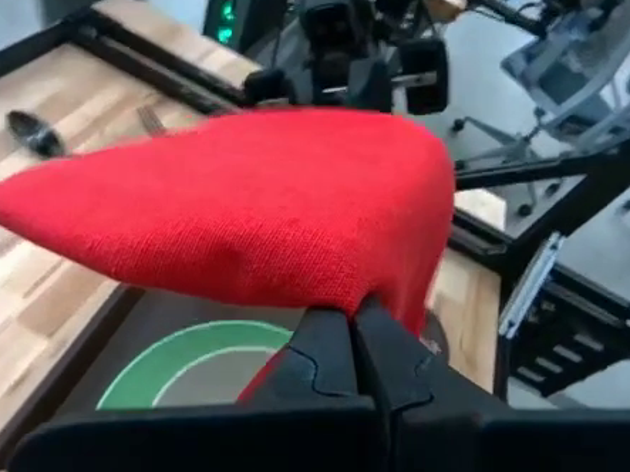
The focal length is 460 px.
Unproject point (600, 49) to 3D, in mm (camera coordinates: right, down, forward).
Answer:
(885, -579, 1417)

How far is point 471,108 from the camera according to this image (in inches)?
95.78

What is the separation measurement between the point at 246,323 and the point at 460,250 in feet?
1.230

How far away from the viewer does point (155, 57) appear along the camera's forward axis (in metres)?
0.677

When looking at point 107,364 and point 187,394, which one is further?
point 107,364

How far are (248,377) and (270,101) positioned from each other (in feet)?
0.848

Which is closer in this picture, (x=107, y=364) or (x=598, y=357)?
(x=107, y=364)

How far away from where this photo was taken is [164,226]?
0.357 ft

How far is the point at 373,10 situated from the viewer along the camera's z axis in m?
0.425

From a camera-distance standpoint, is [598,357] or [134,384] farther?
[598,357]

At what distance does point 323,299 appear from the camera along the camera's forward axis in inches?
3.87

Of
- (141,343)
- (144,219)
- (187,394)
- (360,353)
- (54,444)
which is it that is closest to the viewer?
(54,444)

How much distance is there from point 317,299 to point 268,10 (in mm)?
1934

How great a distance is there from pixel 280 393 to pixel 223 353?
336 millimetres

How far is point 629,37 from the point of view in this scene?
1.355m

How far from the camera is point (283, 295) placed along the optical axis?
103 mm

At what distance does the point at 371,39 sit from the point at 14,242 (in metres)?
0.399

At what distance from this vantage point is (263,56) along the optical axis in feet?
6.476

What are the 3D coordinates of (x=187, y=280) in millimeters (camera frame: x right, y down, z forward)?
(-30, 11, 110)

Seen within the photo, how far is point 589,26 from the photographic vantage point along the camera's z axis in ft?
4.683

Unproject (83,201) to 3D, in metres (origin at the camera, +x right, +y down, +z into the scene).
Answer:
(-0.061, -0.009, 0.122)

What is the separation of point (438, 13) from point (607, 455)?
153.5 cm

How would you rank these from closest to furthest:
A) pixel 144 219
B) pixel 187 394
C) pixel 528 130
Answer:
pixel 144 219
pixel 187 394
pixel 528 130
